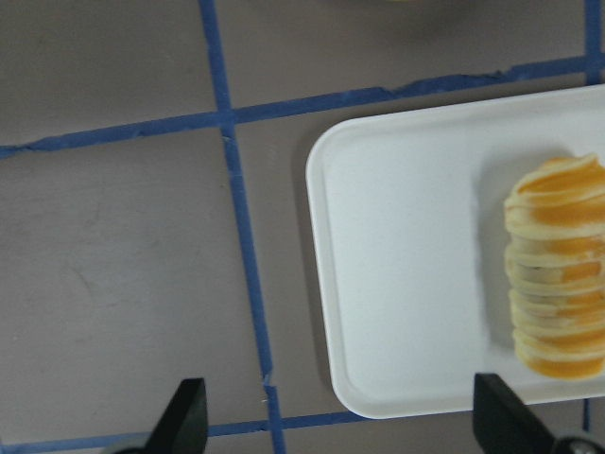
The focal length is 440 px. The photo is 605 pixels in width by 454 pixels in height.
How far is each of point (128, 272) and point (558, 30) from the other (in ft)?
1.095

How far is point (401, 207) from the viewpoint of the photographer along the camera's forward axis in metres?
0.303

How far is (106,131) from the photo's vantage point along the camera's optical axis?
30.2 cm

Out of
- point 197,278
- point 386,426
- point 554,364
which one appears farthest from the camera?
point 386,426

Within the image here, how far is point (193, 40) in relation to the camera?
286 mm

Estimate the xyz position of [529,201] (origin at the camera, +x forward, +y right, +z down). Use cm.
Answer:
(26.7, 13.7, -1.5)

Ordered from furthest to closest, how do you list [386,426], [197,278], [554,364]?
[386,426] > [197,278] > [554,364]

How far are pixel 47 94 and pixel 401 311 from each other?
0.949 ft

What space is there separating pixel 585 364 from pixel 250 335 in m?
0.222

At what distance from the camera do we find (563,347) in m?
0.269

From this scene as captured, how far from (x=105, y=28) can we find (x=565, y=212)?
31.0cm

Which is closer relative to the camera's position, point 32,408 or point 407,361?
point 407,361

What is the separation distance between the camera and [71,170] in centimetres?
30.9

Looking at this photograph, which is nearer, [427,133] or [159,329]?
[427,133]

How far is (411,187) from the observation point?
0.983 ft

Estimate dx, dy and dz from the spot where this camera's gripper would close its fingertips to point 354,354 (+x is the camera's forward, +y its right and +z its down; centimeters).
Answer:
(17.1, 2.6, 3.8)

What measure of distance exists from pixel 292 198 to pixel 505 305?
171 mm

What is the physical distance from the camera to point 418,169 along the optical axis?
0.297m

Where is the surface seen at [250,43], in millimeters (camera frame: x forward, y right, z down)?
(285, -35, -119)

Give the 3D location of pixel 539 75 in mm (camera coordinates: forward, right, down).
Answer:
(282, 151, -98)

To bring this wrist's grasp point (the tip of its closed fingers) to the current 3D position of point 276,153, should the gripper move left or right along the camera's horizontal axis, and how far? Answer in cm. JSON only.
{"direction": "left", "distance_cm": 3.1}

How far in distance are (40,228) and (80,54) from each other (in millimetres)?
127

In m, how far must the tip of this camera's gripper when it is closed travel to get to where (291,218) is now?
0.165

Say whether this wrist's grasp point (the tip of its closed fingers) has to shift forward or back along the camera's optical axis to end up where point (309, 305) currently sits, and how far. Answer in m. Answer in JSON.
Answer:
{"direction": "forward", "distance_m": 0.166}

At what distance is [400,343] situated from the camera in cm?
32.7

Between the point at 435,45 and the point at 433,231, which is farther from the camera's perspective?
the point at 433,231

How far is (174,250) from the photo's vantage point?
320 mm
